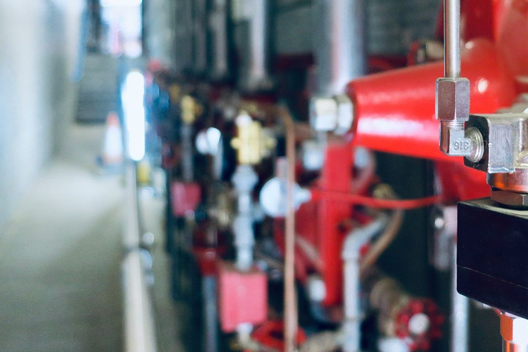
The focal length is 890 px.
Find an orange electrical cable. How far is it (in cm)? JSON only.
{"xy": [377, 202], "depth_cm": 106.6}
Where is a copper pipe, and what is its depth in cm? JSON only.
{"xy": [382, 240], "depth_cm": 111.1}
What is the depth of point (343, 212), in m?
1.124
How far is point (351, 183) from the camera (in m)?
1.144
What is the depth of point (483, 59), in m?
0.780
